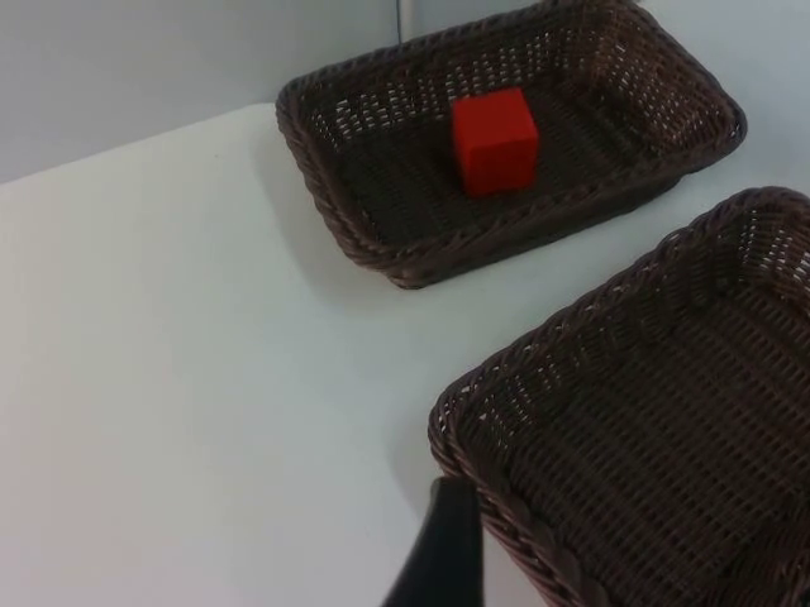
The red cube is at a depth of 52.8cm.
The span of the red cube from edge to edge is 5.6cm.
